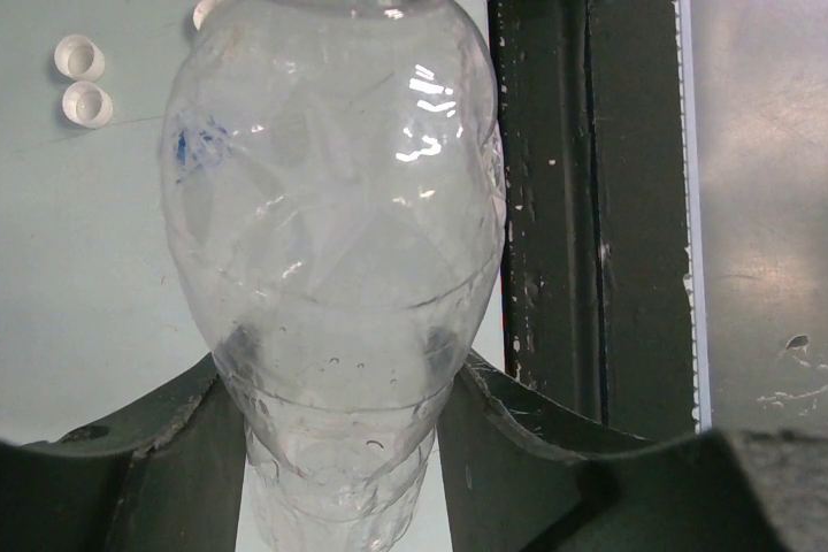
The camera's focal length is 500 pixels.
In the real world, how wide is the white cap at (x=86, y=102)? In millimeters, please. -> 37
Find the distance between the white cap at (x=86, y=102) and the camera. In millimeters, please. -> 360
